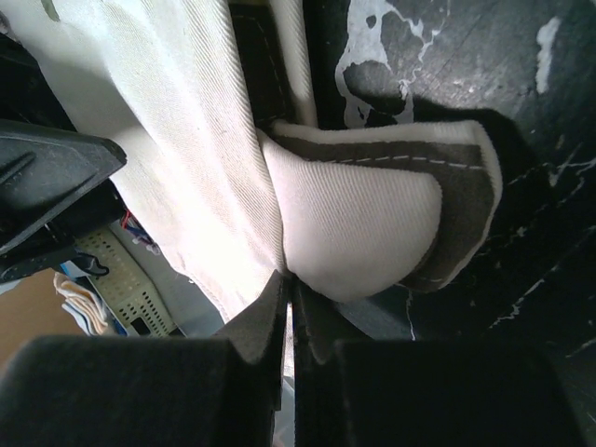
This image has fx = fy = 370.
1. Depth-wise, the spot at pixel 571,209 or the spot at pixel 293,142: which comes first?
the spot at pixel 571,209
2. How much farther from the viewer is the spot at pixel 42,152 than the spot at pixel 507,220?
2.7 inches
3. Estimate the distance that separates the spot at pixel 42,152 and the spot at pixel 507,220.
6.5 inches
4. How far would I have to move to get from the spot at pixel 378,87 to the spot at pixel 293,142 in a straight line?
1.0 inches
